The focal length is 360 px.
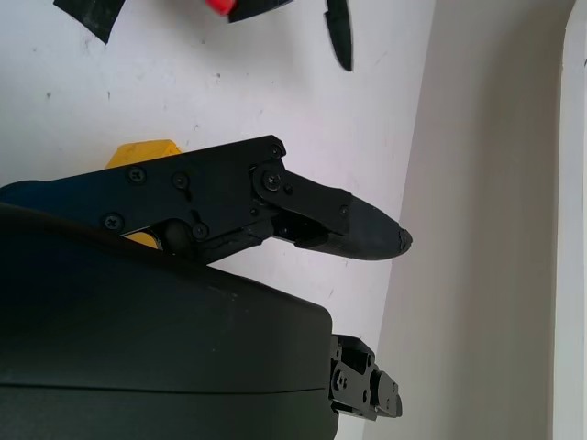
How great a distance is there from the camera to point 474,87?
745 mm

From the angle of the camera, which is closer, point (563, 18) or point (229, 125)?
point (229, 125)

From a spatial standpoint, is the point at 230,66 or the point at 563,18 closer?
the point at 230,66

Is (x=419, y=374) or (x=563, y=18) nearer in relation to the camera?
(x=419, y=374)

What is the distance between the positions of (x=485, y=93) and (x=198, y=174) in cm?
80.5

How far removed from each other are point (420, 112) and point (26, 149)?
0.74 m

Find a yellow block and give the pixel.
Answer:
(138, 155)

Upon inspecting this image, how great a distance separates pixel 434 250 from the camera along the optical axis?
670 mm

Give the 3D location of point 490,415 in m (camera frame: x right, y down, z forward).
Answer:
(0.296, 0.306, 0.560)

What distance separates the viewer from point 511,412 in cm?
55.0

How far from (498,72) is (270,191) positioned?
82.3 cm

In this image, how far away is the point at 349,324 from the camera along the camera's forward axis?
526 mm

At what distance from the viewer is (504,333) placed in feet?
1.93

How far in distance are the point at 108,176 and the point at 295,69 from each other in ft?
1.12

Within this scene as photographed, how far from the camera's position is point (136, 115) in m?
0.22

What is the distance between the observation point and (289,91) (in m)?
0.37

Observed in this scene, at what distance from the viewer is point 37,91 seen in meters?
0.18

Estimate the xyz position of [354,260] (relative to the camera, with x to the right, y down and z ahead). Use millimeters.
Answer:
(78, 58, 529)
